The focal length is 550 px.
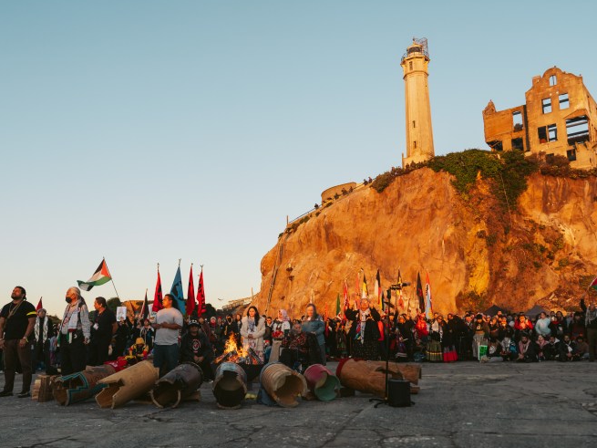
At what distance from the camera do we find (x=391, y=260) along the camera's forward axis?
4310 centimetres

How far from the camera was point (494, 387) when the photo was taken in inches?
415

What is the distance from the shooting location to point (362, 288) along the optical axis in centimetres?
3938

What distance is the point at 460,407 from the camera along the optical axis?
313 inches

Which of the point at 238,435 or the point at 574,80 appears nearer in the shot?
the point at 238,435

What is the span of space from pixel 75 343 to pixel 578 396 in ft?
30.0

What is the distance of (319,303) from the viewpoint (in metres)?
44.1

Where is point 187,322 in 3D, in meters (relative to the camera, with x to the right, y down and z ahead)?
(-2.61, 2.32, 13.00)

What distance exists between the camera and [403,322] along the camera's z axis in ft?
71.5

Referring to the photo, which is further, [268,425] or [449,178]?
[449,178]

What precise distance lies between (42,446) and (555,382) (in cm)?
964

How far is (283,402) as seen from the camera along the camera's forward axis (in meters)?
8.65

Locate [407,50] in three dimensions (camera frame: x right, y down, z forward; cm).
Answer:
(1196, -1890, 5985)

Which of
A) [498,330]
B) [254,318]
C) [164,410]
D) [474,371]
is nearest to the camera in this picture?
[164,410]

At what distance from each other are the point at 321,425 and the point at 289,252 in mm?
44395

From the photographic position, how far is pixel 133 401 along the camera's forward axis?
30.6ft

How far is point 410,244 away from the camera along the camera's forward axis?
42443 millimetres

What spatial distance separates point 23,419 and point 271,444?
4.14 metres

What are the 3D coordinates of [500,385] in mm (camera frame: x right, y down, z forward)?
(4070, 3245, 10849)

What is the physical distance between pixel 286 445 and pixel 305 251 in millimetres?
43963

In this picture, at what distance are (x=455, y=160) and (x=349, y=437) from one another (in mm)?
39644

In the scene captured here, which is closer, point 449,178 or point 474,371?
point 474,371

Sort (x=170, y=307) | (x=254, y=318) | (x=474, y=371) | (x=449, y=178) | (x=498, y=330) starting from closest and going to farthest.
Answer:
(x=170, y=307)
(x=254, y=318)
(x=474, y=371)
(x=498, y=330)
(x=449, y=178)
